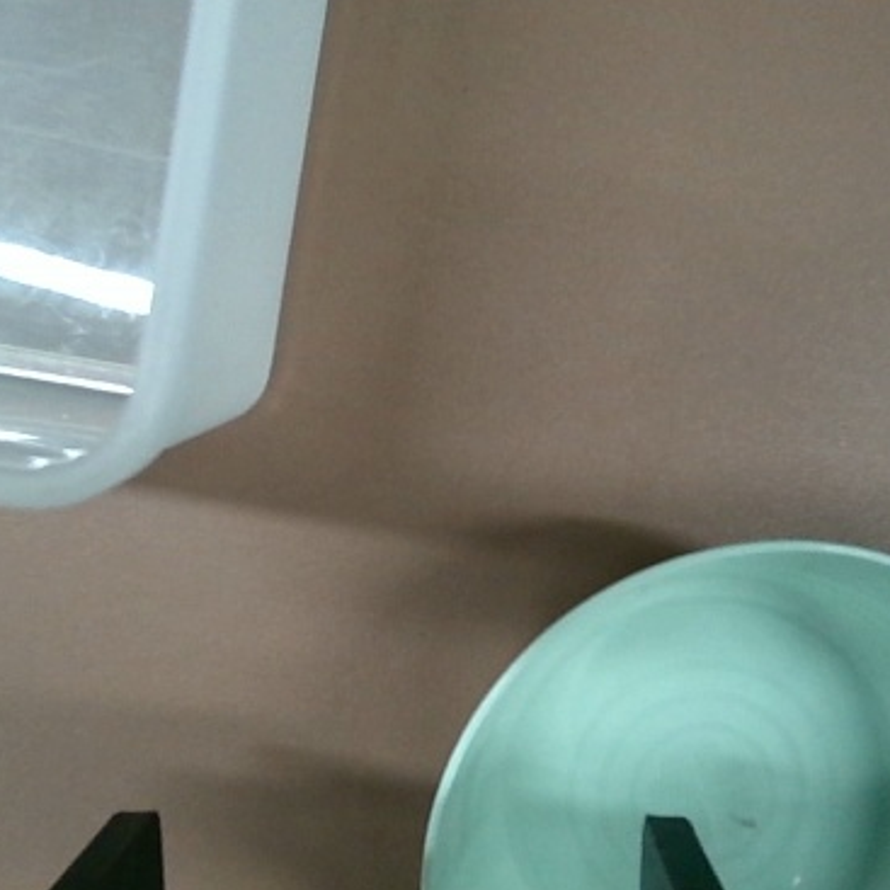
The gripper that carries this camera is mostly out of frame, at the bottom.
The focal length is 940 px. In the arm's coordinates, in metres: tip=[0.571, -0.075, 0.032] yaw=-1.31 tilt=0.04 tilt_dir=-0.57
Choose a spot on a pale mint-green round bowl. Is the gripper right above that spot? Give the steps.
Pale mint-green round bowl: at (883, 765)
Spot straight below the gripper: (406, 805)
Offset right in the picture ≈ 0.102 m
Offset up in the picture ≈ 0.008 m
Picture right, in the arm's axes = (cos(yaw), sin(yaw)) = (cos(-1.31), sin(-1.31)) = (0.258, -0.966)
Picture up, in the arm's axes = (-sin(yaw), cos(yaw)) = (0.966, 0.258)
Move = offset right · picture right + offset up · picture up = 0.102 · (0.258, -0.966) + 0.008 · (0.966, 0.258) = (0.034, -0.096) m
Goal = tip + move = (0.571, -0.075) + (0.034, -0.096) = (0.605, -0.171) m
Distance to move = √(0.034² + (-0.096)²) = 0.102 m
Lined up (within 0.02 m)? 0.102 ≥ 0.02, so no
